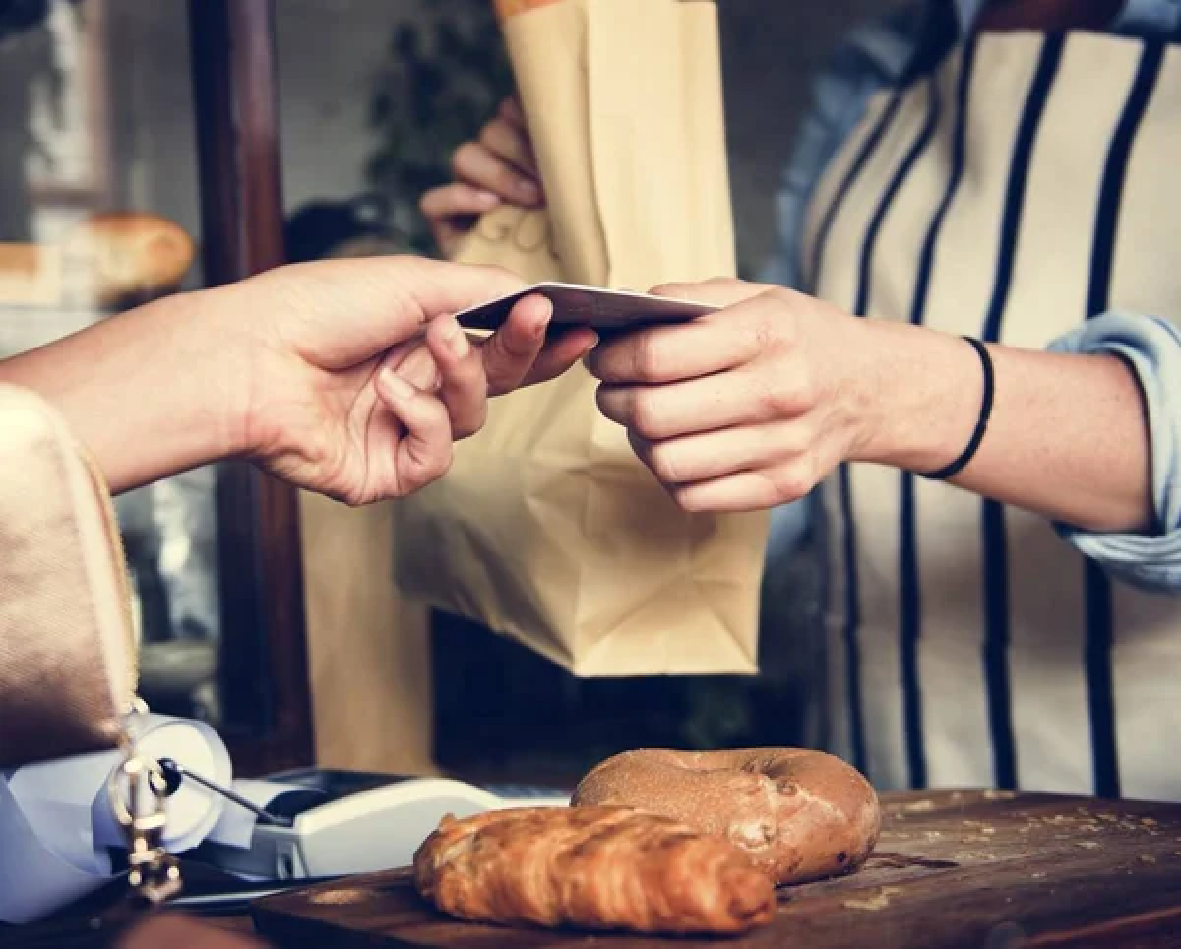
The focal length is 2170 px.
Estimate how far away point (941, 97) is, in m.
1.062
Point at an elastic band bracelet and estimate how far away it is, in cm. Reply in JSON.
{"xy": [979, 424], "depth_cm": 80.8}
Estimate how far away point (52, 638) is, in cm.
51.8
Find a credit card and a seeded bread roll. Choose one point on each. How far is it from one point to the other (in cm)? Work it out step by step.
Credit card: pixel (589, 308), depth ≈ 71.0 cm
Seeded bread roll: pixel (754, 804), depth ≈ 63.8 cm
Difference in the image plane ≈ 15.9 cm
Depth difference = 71.0 − 63.8 = 7.2 cm
Distance = √(difference in the image plane² + depth difference²) = √(15.9² + 7.2²) = 17.5 cm
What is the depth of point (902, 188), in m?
1.055
